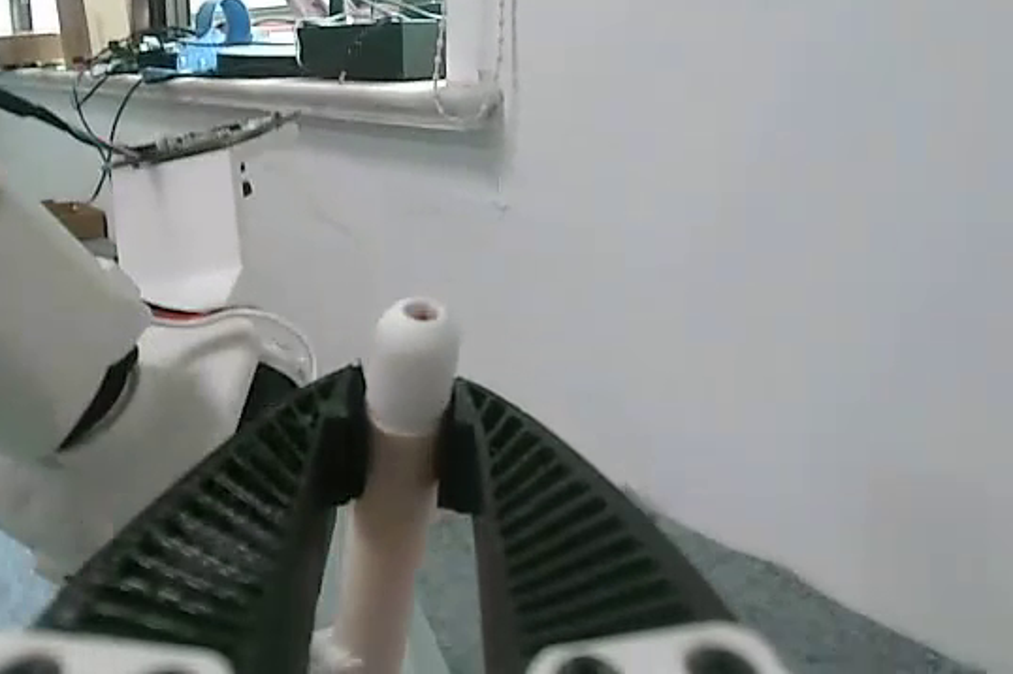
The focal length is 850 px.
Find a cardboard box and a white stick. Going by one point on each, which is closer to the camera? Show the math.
Cardboard box: pixel (87, 0), depth ~ 137.3 cm
White stick: pixel (411, 345), depth ~ 11.5 cm
Comparison: 11.5 < 137.3
Closer to the camera: white stick
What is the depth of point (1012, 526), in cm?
39.3
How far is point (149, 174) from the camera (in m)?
0.205
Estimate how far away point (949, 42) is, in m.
0.391
